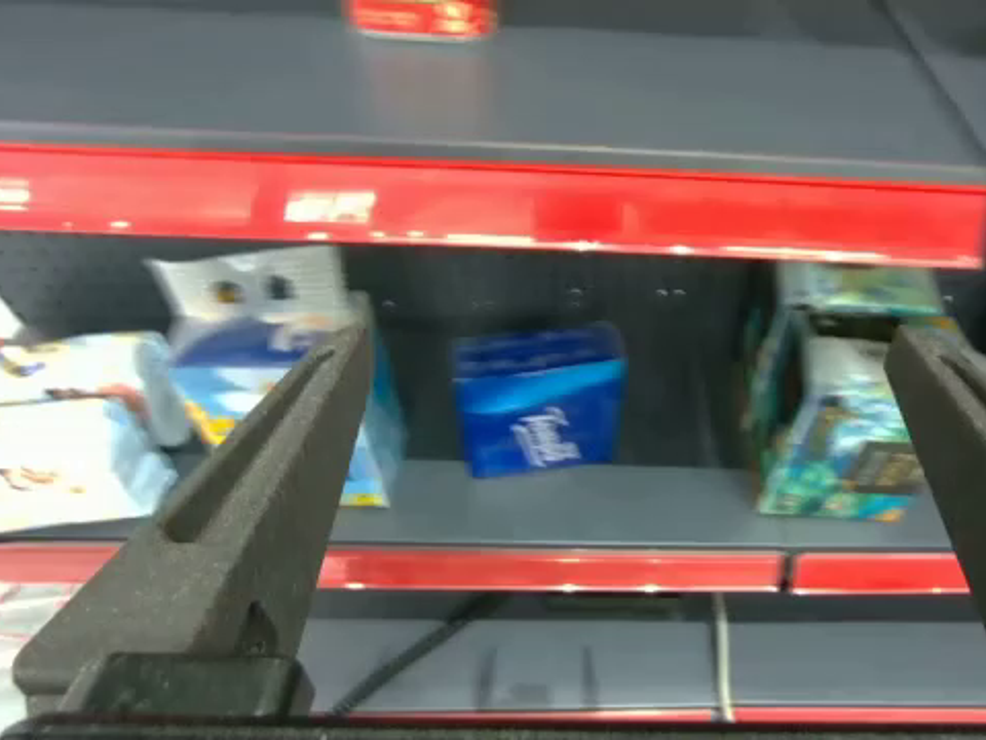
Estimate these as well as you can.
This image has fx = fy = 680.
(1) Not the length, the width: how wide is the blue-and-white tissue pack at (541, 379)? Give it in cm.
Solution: about 14.6 cm
